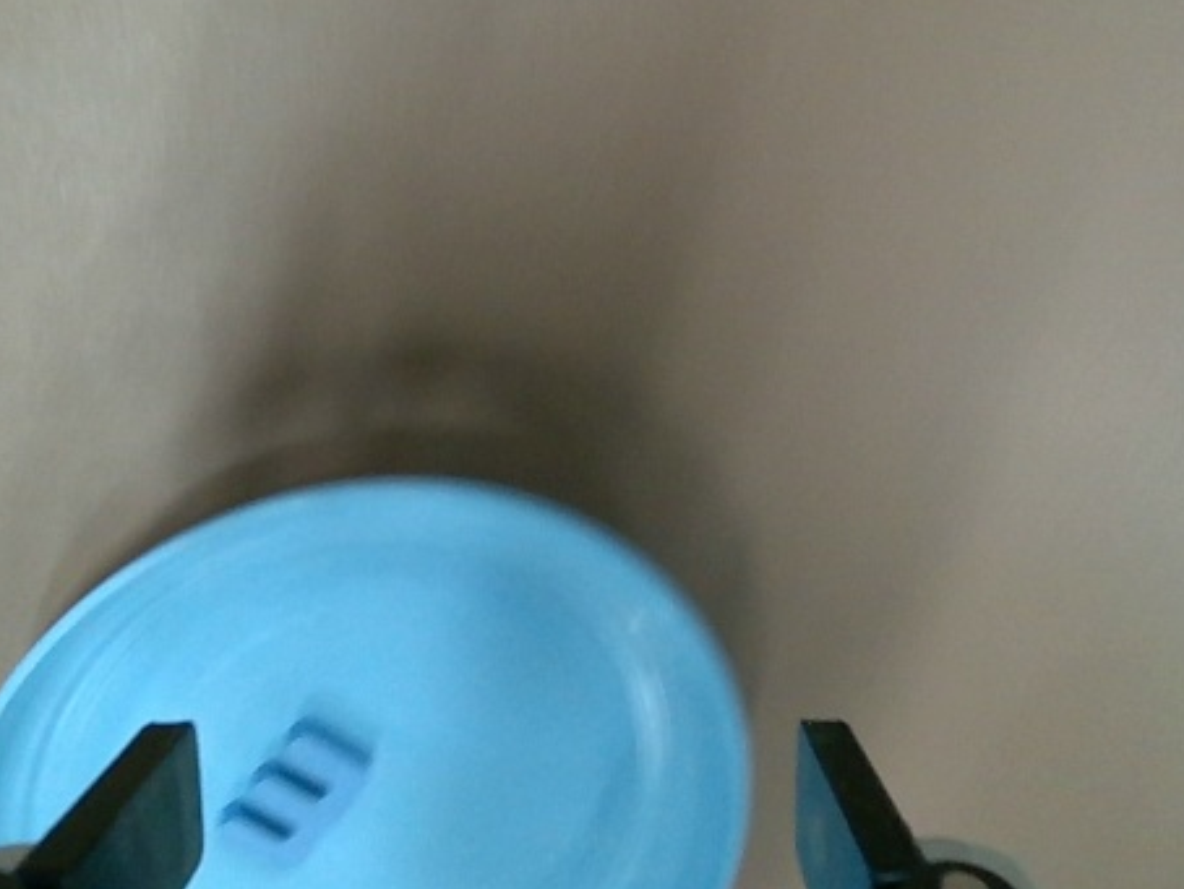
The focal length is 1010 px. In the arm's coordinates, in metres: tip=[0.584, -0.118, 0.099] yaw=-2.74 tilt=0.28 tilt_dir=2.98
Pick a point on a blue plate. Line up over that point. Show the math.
Blue plate: at (507, 585)
Where the gripper would land: (438, 534)
Error right in the picture ≈ 0.017 m
Error up in the picture ≈ -0.018 m
Picture right, in the arm's axes = (cos(yaw), sin(yaw)) = (cos(-2.74), sin(-2.74)) = (-0.920, -0.391)
Picture up, in the arm's axes = (-sin(yaw), cos(yaw)) = (0.391, -0.920)
Move = error right × picture right + error up × picture up = 0.017 × (-0.920, -0.391) + (-0.018) × (0.391, -0.920) = (-0.023, 0.010) m
Goal = tip + move = (0.584, -0.118) + (-0.023, 0.010) = (0.561, -0.108) m
Distance to move = √((-0.023)² + 0.010²) = 0.025 m
Lined up already (within 0.02 m)? 0.025 ≥ 0.02, so no
